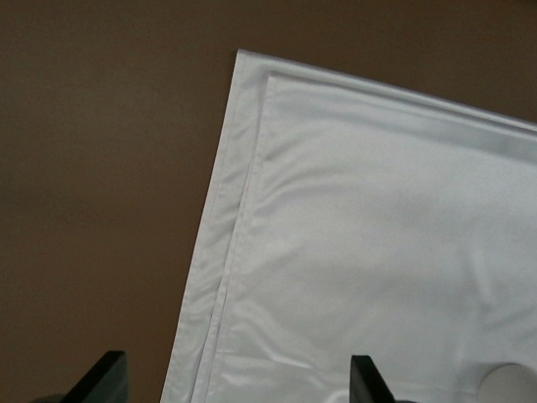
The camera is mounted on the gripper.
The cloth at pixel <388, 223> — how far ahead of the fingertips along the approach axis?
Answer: About 30.8 centimetres.
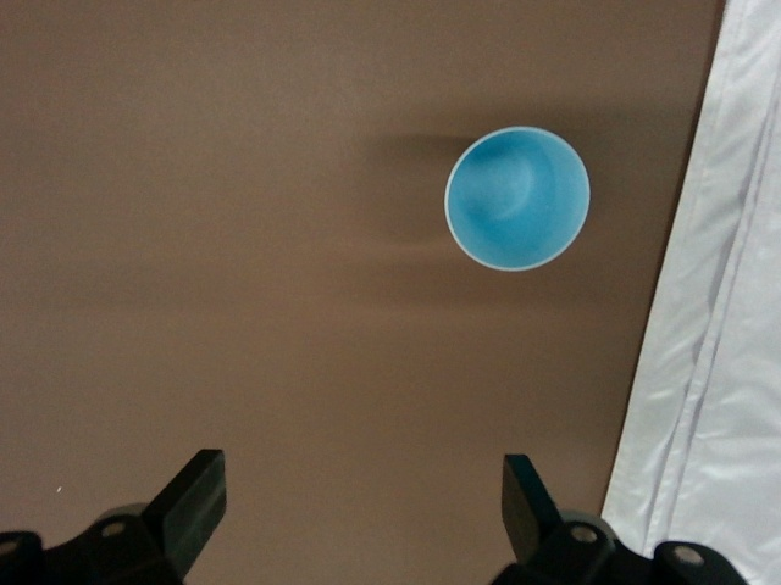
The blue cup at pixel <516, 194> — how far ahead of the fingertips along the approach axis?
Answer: About 17.7 centimetres.
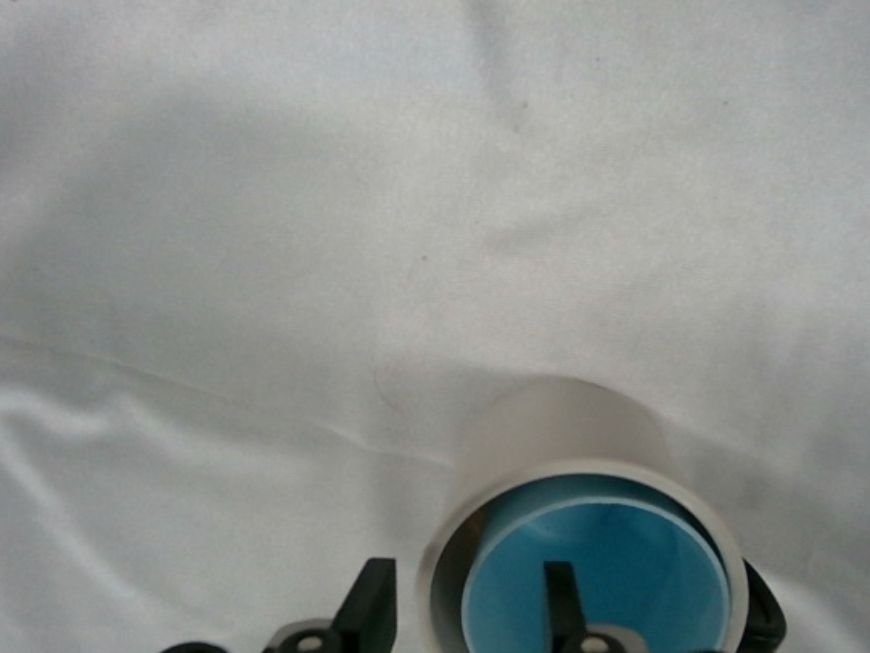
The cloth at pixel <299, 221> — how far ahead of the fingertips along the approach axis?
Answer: About 7.4 centimetres.
